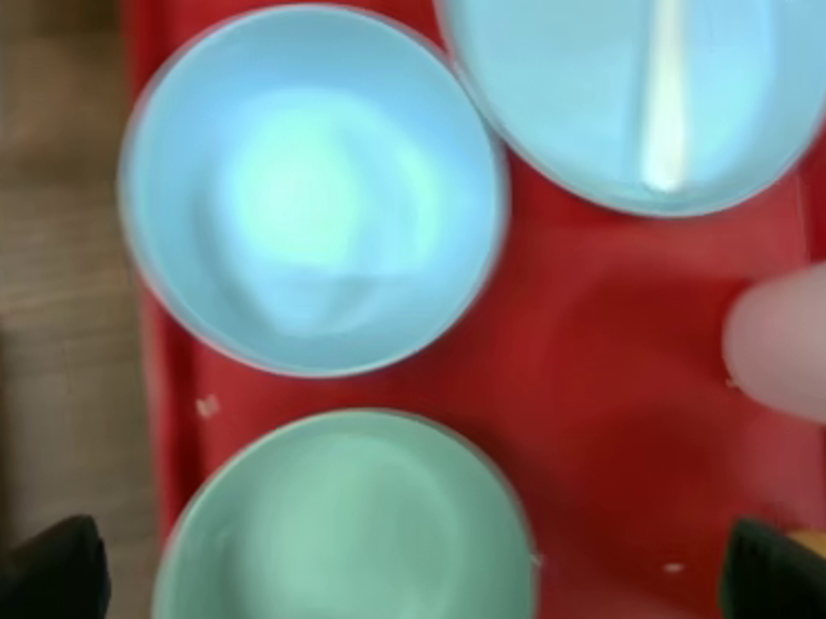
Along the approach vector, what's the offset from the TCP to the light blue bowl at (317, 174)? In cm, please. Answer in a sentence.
The along-axis distance from the fingertips to the light blue bowl at (317, 174) works out to 19.6 centimetres.
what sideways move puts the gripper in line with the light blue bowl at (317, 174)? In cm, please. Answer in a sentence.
Lining my fingers up with the light blue bowl at (317, 174) takes a sideways move of 3.8 centimetres to the left.
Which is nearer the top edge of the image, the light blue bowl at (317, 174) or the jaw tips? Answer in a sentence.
The light blue bowl at (317, 174) is nearer the top of the image than the jaw tips.
